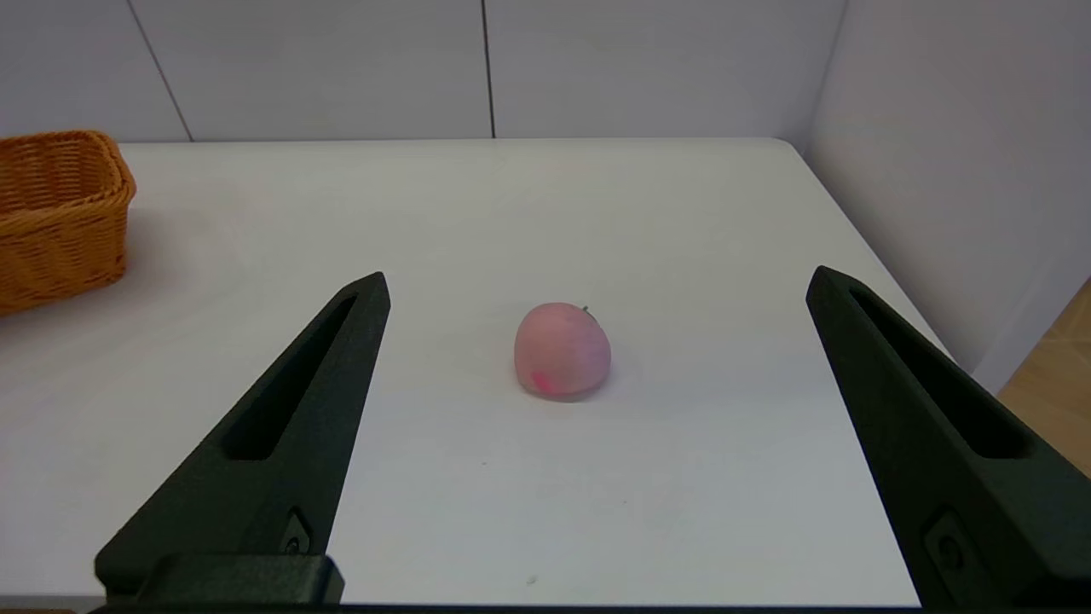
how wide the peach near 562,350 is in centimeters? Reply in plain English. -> The real width of the peach near 562,350 is roughly 6.1 cm.
